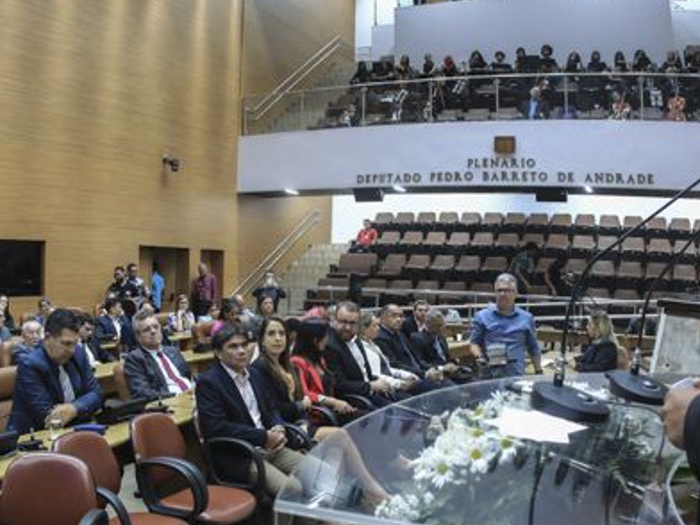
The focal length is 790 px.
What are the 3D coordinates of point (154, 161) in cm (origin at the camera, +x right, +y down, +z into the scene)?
(-360, -184, 1431)

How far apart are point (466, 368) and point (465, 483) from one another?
6.67m

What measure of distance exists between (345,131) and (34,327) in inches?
389

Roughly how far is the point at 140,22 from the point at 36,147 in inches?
138

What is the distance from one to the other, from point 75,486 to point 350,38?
20885 mm

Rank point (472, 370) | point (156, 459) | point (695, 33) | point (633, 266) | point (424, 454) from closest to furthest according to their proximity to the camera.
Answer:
1. point (424, 454)
2. point (156, 459)
3. point (472, 370)
4. point (633, 266)
5. point (695, 33)

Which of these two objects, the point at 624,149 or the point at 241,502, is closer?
the point at 241,502

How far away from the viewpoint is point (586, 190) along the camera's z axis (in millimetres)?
15117

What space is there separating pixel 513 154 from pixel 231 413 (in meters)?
11.6

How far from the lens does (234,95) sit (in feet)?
55.1

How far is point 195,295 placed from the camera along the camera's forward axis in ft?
47.8

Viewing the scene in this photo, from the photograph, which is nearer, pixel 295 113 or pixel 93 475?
pixel 93 475

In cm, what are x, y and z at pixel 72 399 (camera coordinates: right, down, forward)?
(-178, 87, 480)

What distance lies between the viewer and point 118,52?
13.6m

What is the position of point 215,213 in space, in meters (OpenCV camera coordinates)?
(-2.76, -0.99, 15.95)

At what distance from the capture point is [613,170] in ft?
48.4

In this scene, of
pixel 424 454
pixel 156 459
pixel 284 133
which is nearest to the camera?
pixel 424 454

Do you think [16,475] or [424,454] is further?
[16,475]

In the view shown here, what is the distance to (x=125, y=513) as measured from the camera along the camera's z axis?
3232 mm

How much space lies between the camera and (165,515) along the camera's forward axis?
377cm

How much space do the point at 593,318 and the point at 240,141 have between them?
11823 millimetres

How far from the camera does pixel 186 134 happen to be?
15205mm

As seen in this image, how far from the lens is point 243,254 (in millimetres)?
17016
